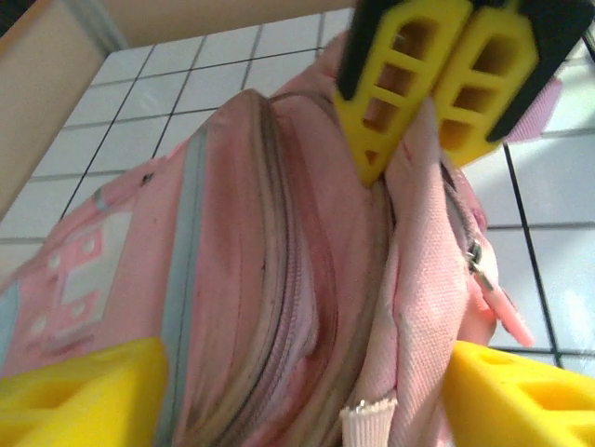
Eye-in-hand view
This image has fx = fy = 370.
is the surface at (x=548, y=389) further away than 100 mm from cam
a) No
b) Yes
a)
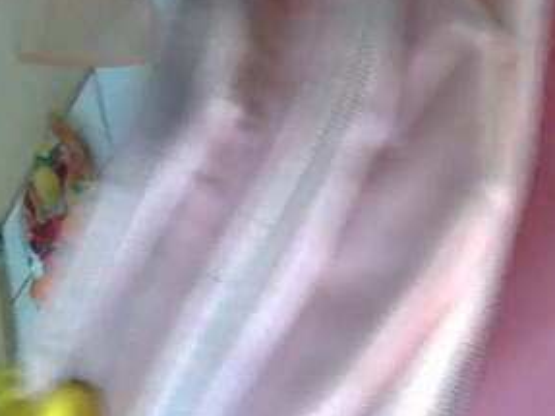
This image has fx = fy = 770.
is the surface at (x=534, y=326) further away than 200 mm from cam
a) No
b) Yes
b)
